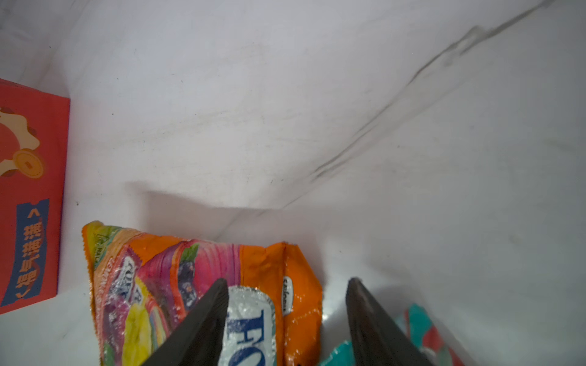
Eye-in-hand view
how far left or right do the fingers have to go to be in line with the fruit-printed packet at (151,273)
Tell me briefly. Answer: For the fruit-printed packet at (151,273): 7.8 cm left.
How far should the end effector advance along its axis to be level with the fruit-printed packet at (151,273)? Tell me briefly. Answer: 2.2 cm along the approach axis.
